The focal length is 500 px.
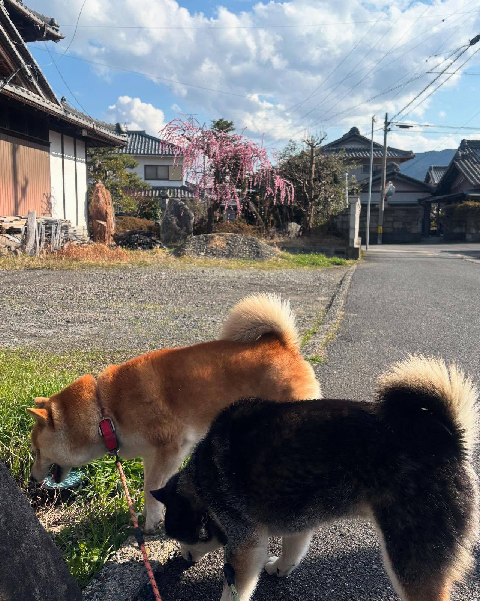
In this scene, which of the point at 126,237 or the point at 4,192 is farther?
the point at 126,237

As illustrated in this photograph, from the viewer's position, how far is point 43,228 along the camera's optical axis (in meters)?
13.5

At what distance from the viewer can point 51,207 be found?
16541 mm

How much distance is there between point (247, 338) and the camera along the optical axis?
3051 millimetres

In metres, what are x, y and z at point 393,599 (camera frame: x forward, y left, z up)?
(2.14, -0.66, -1.28)

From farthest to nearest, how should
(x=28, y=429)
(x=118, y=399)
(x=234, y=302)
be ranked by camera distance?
(x=234, y=302)
(x=28, y=429)
(x=118, y=399)

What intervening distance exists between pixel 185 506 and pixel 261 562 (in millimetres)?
383

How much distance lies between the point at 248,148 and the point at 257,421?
66.8 ft

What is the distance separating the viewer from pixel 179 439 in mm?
2631

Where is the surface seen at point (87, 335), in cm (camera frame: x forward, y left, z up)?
(597, 182, -42)

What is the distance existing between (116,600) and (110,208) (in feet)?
60.5

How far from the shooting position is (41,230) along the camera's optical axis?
13.5 m

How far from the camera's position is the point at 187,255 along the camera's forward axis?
1564 cm

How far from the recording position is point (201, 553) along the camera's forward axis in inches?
88.2

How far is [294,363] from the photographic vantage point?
2.90 metres

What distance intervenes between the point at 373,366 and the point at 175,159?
61.9ft

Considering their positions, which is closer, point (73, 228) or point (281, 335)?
point (281, 335)

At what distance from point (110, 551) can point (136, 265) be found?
1073 cm

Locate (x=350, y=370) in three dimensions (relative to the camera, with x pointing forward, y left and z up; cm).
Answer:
(500, -110, -70)

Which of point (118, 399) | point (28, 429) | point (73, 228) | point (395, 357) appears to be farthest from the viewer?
point (73, 228)

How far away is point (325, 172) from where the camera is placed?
2445 cm

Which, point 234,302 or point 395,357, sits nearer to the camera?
point 395,357

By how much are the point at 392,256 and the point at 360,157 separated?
89.1 ft
